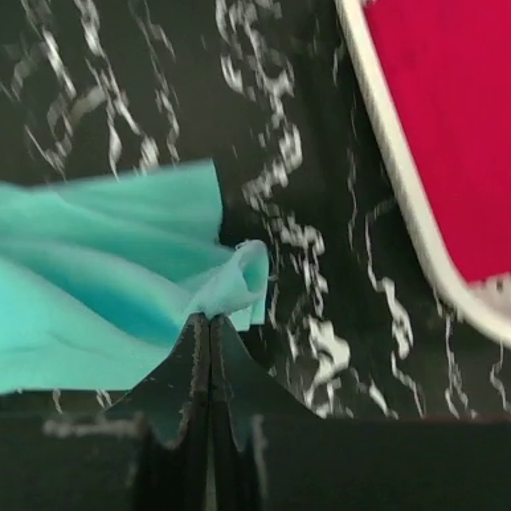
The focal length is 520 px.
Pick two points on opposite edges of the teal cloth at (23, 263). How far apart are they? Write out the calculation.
Physical size ~ 14.5 cm
Endpoints: (20, 188), (30, 389)
Apparent size = sqrt((30 - 20)**2 + (389 - 188)**2) = 201 px
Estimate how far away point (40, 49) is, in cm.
41.0
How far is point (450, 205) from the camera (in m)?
0.35
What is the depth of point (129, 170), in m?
0.39
